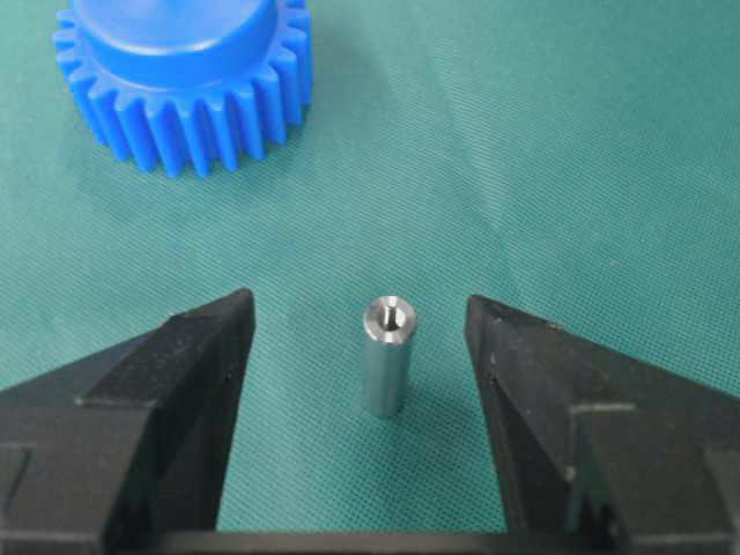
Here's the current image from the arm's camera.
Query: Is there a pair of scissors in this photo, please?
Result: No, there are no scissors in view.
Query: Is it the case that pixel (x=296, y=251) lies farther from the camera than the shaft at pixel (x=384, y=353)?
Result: Yes
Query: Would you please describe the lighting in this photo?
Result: Bright and fairly even.
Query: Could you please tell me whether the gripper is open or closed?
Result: It is open.
